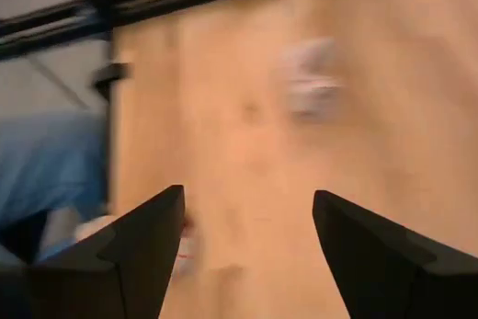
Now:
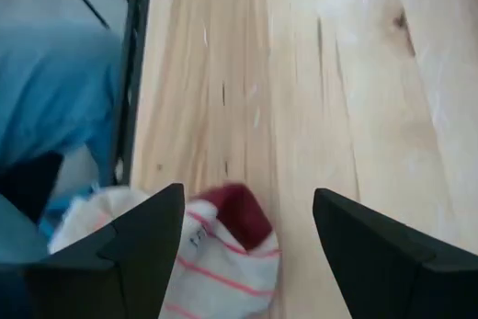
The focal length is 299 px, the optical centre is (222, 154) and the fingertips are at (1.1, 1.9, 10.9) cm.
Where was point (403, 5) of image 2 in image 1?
[253, 99]
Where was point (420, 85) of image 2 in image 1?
[263, 142]
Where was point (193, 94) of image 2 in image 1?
[146, 155]
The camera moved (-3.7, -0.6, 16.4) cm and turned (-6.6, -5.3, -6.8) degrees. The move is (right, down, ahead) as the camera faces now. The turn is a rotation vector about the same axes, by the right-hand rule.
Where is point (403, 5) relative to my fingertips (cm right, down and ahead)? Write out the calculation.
Same point in image 1: (253, 99)
Lens distortion: small
Without the rotation = (253, 99) rotated by (6.6, 5.3, 6.8) degrees = (291, 67)
Parallax in x = 291 - 403 = -112 px
Pixels from centre = 291 - 222 = 69 px
Depth = (focal length * move right - pixels from centre * move ahead) / parallax = (299 * (-3.7) - 69 * 16.4) / (-112) = (-1106.3 - 1131.6) / (-112) = -2237.9 / (-112) = 20.0 cm
Right of the camera ≈ 12.3 cm
Down from the camera ≈ -10.2 cm
Offset = (right, down, depth) - fingertips = (12.3, -10.2, 20.0) - (1.1, 1.9, 10.9) = (11.2, -12.1, 9.1) cm
Between the fingers? no
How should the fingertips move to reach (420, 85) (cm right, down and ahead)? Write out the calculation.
Same point in image 1: (263, 142)
Lens distortion: small
Without the rotation = (263, 142) rotated by (6.6, 5.3, 6.8) degrees = (295, 114)
Parallax in x = 295 - 420 = -125 px
Pixels from centre = 295 - 222 = 73 px
Depth = (focal length * move right - pixels from centre * move ahead) / parallax = (299 * (-3.7) - 73 * 16.4) / (-125) = (-1106.3 - 1197.2) / (-125) = -2303.5 / (-125) = 18.4 cm
Right of the camera ≈ 12.3 cm
Down from the camera ≈ -4.3 cm
Offset = (right, down, depth) - fingertips = (12.3, -4.3, 18.4) - (1.1, 1.9, 10.9) = (11.2, -6.2, 7.5) cm
Between the fingers? no
